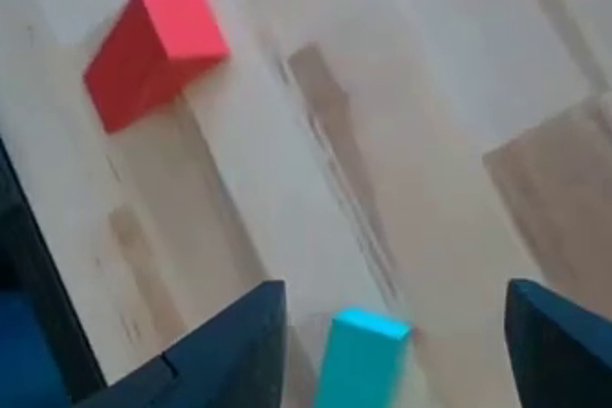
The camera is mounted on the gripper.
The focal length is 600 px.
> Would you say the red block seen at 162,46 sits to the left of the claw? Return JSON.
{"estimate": true}
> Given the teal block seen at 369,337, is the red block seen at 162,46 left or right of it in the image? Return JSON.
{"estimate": "left"}
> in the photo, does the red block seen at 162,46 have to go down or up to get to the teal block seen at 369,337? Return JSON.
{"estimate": "down"}
